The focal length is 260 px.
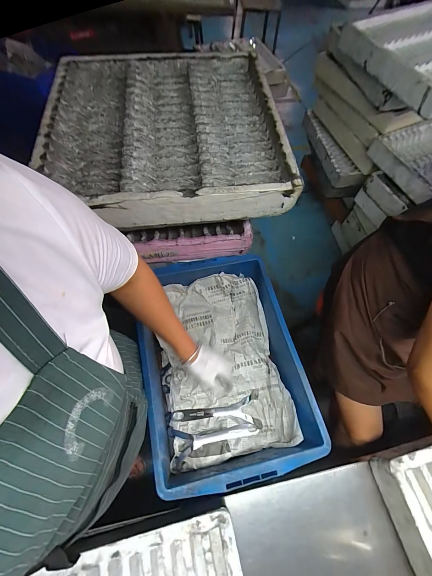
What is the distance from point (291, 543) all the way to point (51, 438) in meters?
0.575

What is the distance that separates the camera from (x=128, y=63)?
0.697 meters

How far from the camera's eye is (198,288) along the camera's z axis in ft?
2.448

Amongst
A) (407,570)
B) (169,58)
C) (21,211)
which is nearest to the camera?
(21,211)

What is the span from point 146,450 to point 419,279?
3.687 ft

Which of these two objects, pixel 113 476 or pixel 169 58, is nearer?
pixel 113 476

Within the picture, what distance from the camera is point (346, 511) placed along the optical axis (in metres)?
0.552

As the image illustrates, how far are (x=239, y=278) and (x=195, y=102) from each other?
44.9 centimetres

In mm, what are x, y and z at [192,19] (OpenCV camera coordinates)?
(-154, -1786, 1738)

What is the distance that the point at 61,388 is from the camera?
21.6 centimetres

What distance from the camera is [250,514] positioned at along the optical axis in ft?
1.796

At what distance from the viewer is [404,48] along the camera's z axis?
1011mm

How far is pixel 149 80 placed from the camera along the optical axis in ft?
2.301

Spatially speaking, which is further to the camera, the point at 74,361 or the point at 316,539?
the point at 316,539

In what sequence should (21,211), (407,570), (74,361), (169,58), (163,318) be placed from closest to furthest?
(21,211) → (74,361) → (163,318) → (407,570) → (169,58)

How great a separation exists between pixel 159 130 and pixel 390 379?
0.895 meters

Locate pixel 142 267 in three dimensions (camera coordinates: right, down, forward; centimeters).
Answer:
(-12.2, -3.4, 43.2)

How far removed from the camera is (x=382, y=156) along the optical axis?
110.8cm

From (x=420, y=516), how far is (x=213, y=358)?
477mm

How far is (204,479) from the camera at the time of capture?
495 millimetres

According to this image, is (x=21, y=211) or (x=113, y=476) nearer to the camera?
(x=21, y=211)

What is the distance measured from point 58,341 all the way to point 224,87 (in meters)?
0.810

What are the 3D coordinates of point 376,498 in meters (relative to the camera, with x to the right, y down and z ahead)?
(0.351, 0.459, 0.569)
